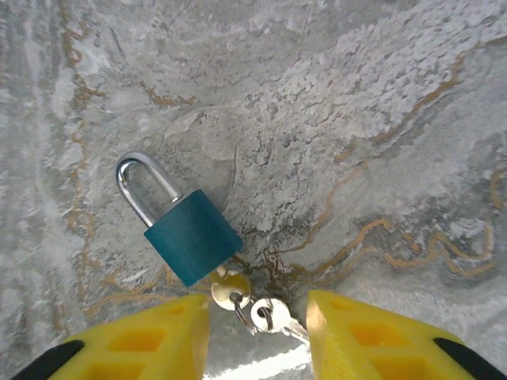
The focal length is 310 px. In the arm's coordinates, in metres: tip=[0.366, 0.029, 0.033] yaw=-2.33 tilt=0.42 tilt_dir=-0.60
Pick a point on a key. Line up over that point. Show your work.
Key: pixel (270, 314)
Going straight down, the gripper lands at: (261, 286)
Offset right in the picture ≈ 0.004 m
Offset up in the picture ≈ -0.009 m
Picture right, in the arm's axes = (cos(yaw), sin(yaw)) = (cos(-2.33), sin(-2.33)) = (-0.688, -0.725)
Picture up, in the arm's axes = (-sin(yaw), cos(yaw)) = (0.725, -0.688)
Move = offset right × picture right + offset up × picture up = 0.004 × (-0.688, -0.725) + (-0.009) × (0.725, -0.688) = (-0.009, 0.003) m
Target = tip + move = (0.366, 0.029) + (-0.009, 0.003) = (0.357, 0.032) m
Length of the move = √((-0.009)² + 0.003²) = 0.009 m
Lined up before moving (within 0.02 m)? 0.009 < 0.02, so yes
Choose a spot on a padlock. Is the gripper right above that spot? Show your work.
Padlock: pixel (192, 237)
Going straight down, the gripper lands at: (261, 286)
Offset right in the picture ≈ -0.021 m
Offset up in the picture ≈ 0.020 m
Picture right, in the arm's axes = (cos(yaw), sin(yaw)) = (cos(-2.33), sin(-2.33)) = (-0.688, -0.725)
Picture up, in the arm's axes = (-sin(yaw), cos(yaw)) = (0.725, -0.688)
Move = offset right × picture right + offset up × picture up = -0.021 × (-0.688, -0.725) + 0.020 × (0.725, -0.688) = (0.029, 0.001) m
Target = tip + move = (0.366, 0.029) + (0.029, 0.001) = (0.395, 0.030) m
Length of the move = √(0.029² + 0.001²) = 0.029 m
Lined up (within 0.02 m)? 0.029 ≥ 0.02, so no
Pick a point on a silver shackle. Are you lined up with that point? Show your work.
Silver shackle: pixel (132, 157)
Going straight down, the gripper lands at: (261, 286)
Offset right in the picture ≈ -0.045 m
Offset up in the picture ≈ 0.047 m
Picture right, in the arm's axes = (cos(yaw), sin(yaw)) = (cos(-2.33), sin(-2.33)) = (-0.688, -0.725)
Picture up, in the arm's axes = (-sin(yaw), cos(yaw)) = (0.725, -0.688)
Move = offset right × picture right + offset up × picture up = -0.045 × (-0.688, -0.725) + 0.047 × (0.725, -0.688) = (0.065, 0.000) m
Target = tip + move = (0.366, 0.029) + (0.065, 0.000) = (0.431, 0.029) m
Length of the move = √(0.065² + 0.000²) = 0.065 m
Lined up (within 0.02 m)? 0.065 ≥ 0.02, so no
